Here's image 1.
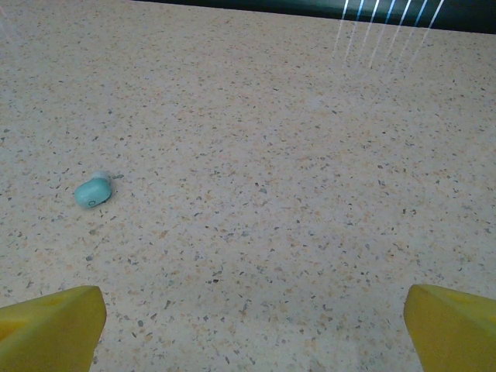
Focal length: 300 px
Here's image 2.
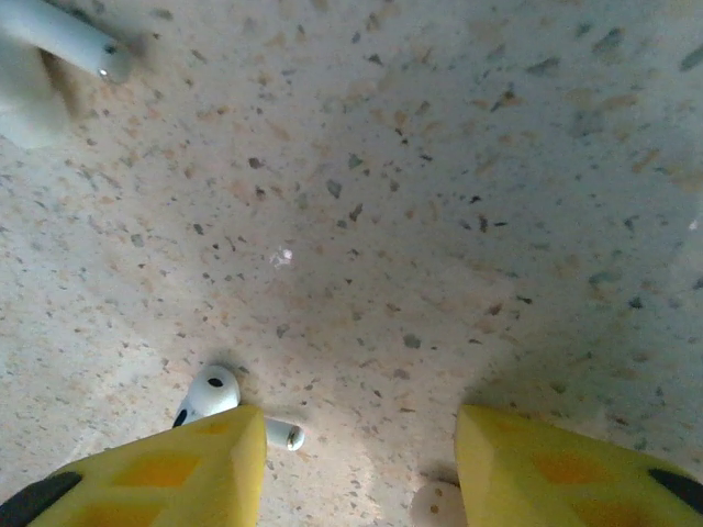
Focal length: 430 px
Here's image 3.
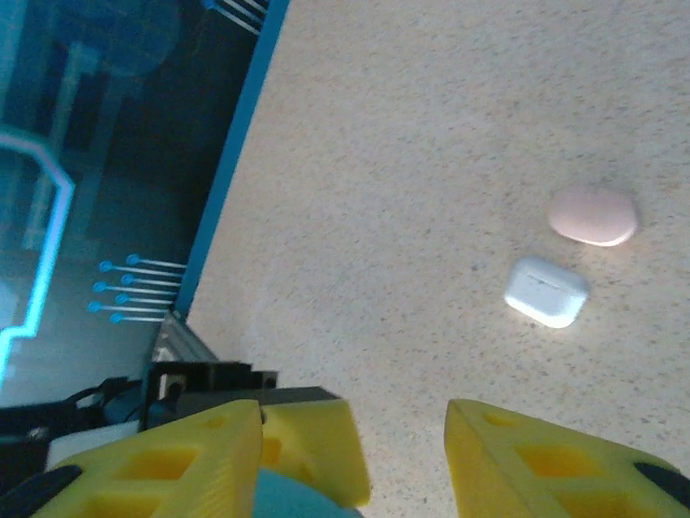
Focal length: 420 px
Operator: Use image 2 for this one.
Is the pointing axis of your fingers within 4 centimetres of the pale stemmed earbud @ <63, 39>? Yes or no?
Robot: no
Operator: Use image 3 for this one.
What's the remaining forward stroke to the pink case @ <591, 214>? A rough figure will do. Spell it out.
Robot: twenty-two centimetres
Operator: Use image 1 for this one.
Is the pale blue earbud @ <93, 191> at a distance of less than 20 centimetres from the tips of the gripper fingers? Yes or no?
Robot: yes
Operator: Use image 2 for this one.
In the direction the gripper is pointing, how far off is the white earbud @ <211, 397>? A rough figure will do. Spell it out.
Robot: one centimetre
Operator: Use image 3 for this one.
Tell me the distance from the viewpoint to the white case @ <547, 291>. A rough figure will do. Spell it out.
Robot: thirty-two centimetres
